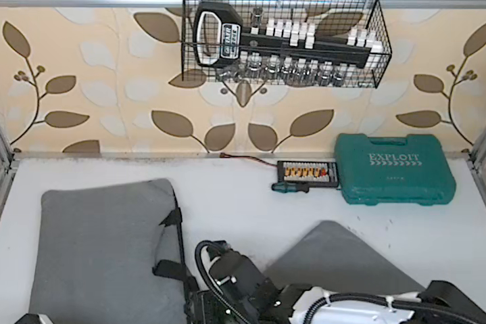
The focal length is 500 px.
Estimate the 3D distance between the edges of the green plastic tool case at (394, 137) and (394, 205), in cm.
19.2
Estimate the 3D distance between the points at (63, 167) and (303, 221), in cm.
60.1
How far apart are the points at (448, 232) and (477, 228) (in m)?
0.066
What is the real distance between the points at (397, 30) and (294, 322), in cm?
67.5
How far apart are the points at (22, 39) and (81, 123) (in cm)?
23.8
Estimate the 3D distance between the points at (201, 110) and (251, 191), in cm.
22.3
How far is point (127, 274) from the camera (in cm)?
97.4
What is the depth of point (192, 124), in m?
1.207
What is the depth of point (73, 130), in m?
1.217
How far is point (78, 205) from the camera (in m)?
1.111
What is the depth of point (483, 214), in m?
1.129
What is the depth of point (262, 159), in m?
1.223
